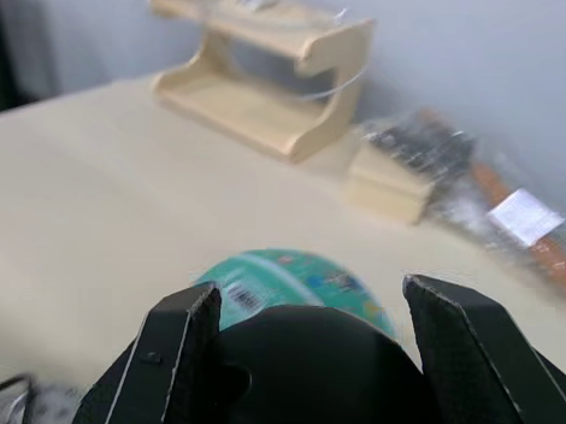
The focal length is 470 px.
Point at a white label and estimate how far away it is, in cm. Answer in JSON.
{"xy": [522, 215], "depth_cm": 54.5}
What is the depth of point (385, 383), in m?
0.078
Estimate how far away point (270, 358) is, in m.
0.077
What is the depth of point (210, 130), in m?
0.736
